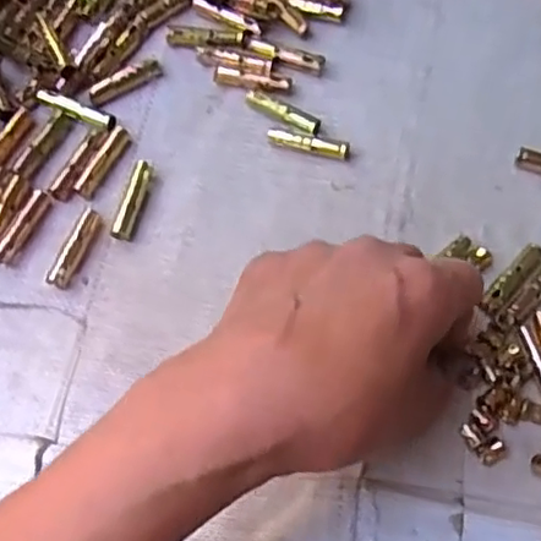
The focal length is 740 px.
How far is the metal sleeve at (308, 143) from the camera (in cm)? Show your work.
Opposite edges: (267, 136), (350, 152)
Real span: about 4.1 cm
Span in the image = sqrt((350 - 267)^2 + (152 - 136)^2) = 85 px
Depth = focal length * real span / span in the image = 740 * 4.1 / 85 = 35.7 cm
